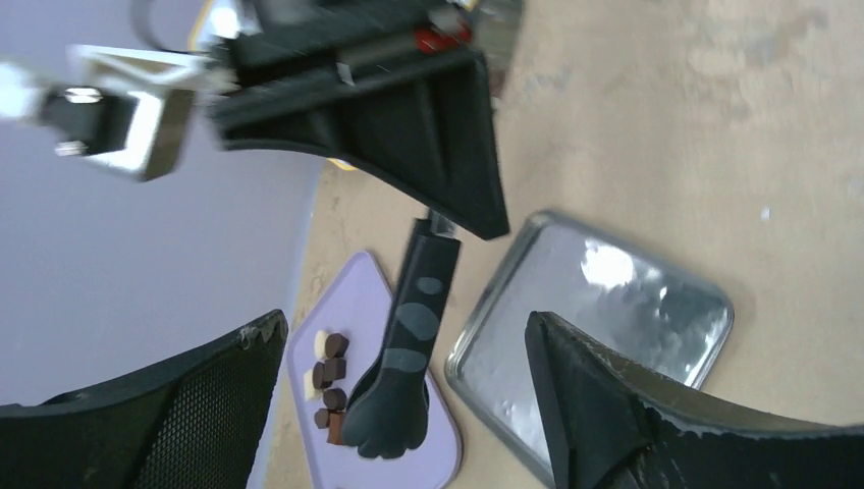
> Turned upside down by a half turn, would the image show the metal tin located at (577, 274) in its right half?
no
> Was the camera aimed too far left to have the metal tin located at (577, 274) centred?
yes
